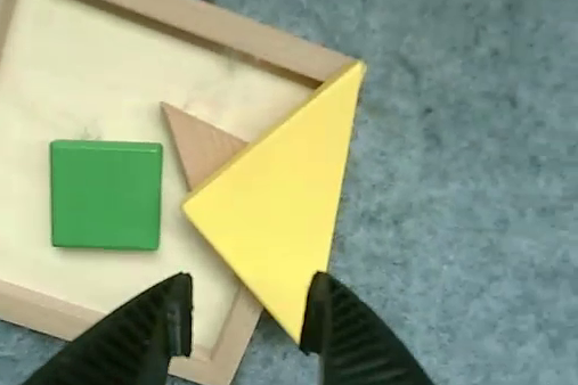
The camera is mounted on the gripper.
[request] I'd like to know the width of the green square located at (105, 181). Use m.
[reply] approx. 0.035 m
